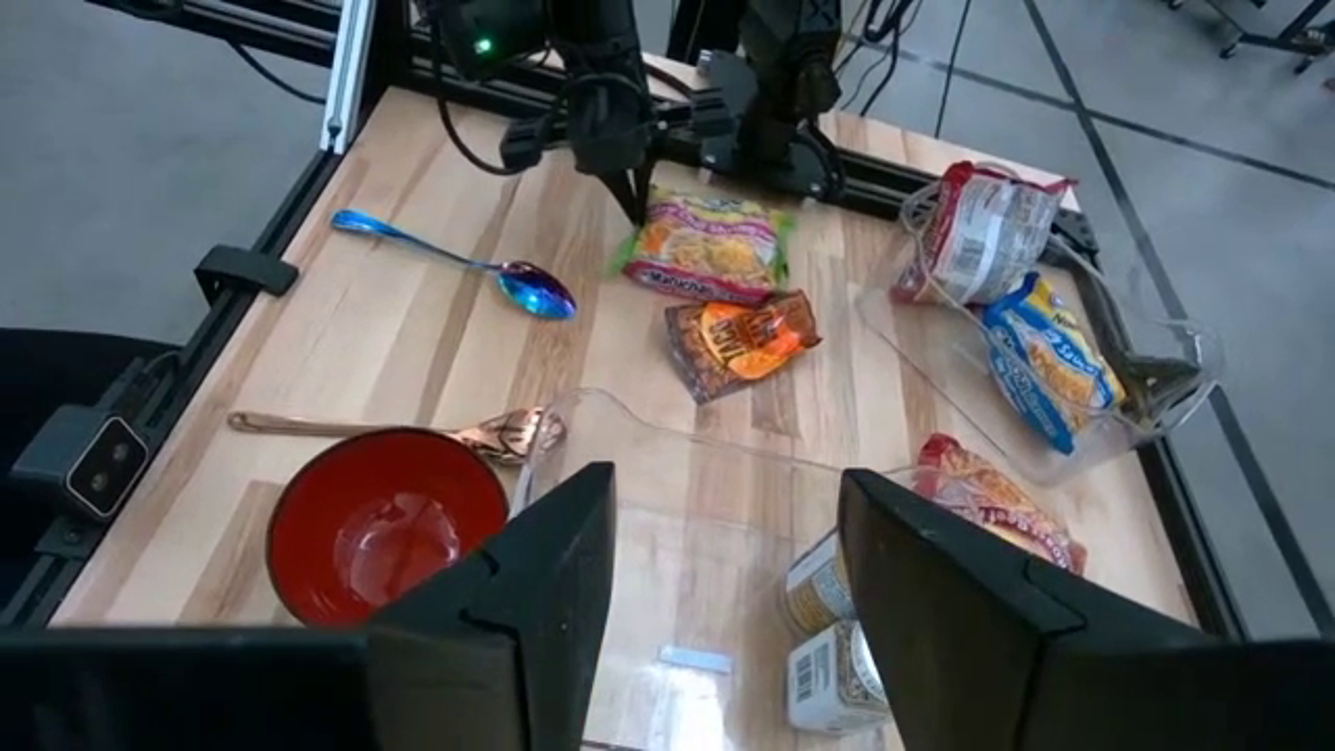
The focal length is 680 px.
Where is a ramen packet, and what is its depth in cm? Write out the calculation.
Pixel: (735, 343)
Opposite edges: (672, 358), (813, 330)
Apparent size = √((813 - 672)² + (358 - 330)²) = 144 px
Physical size ≈ 11.8 cm
Depth = focal length × physical size / apparent size = 680 × 11.8 / 144 = 55.7 cm
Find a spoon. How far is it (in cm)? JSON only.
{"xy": [530, 284], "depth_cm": 51.4}
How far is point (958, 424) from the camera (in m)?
0.565
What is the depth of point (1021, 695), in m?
0.061
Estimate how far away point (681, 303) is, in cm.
56.4
